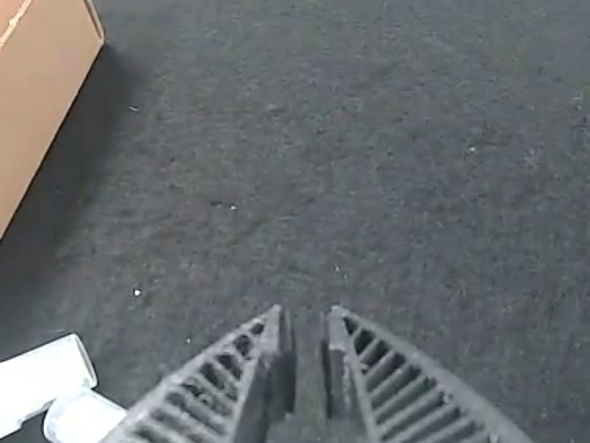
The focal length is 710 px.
I need the actual distance from the spot at pixel <215, 84> to the spot at pixel <556, 57>, not the on-screen one. ~17.5 cm
What distance is the spot at pixel <131, 148> from the camera at? Roughly 35.1 cm from the viewpoint.
How much farther from the camera is the spot at pixel <556, 57> than the spot at pixel <543, 183>? It's 4.6 cm farther away.
